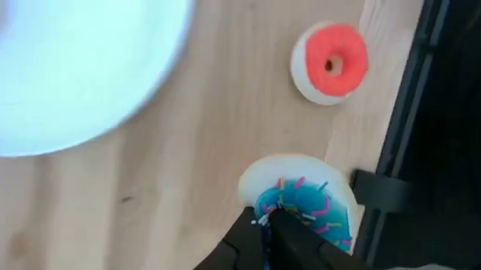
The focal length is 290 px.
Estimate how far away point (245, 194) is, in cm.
11.2
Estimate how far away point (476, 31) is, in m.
0.207
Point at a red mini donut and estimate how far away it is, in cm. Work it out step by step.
Pixel: (336, 41)
Edge pixels: (336, 24), (336, 96)
Span in pixels = 96 - 24 = 72 px
Physical span ~ 4.3 cm
Depth = focal length * physical span / span in pixels = 290 * 4.3 / 72 = 17.3 cm
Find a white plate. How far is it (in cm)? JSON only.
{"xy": [48, 83], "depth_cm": 15.8}
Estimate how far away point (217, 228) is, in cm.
20.8
